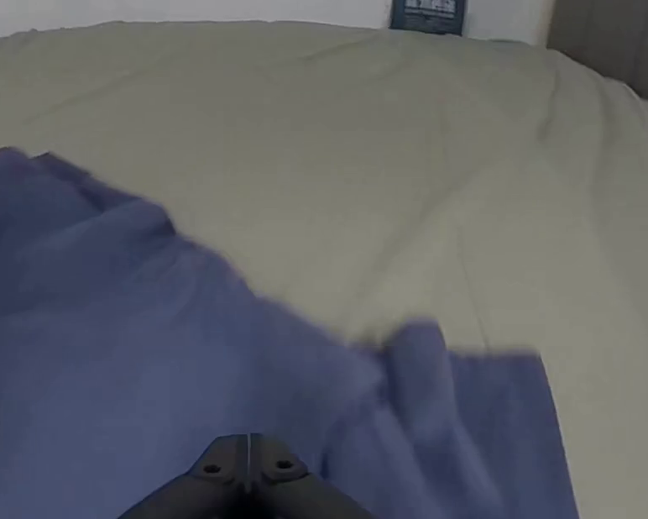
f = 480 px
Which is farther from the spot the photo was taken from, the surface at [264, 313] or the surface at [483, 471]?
The surface at [264, 313]
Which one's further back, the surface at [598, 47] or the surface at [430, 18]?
The surface at [430, 18]
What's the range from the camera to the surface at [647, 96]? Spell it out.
Six hundred sixty millimetres
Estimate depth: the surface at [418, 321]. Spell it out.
Two hundred eighty-five millimetres
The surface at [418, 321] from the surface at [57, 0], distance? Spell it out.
One thousand thirty-seven millimetres
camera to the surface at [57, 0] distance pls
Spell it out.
Eight hundred thirty-six millimetres
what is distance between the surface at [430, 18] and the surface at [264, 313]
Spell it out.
Nine hundred sixty-seven millimetres
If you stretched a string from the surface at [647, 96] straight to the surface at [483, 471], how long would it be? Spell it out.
Seven hundred forty millimetres
